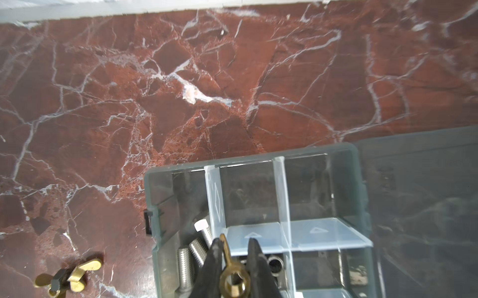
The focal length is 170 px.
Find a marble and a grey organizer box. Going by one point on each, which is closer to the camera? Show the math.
Marble: at (127, 94), depth: about 22.0 cm
Grey organizer box: at (258, 195), depth: about 19.7 cm
Depths: 19.7 < 22.0
Closer to the camera: grey organizer box
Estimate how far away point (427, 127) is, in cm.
18.2
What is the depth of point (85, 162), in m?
0.224
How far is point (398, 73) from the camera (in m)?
0.186
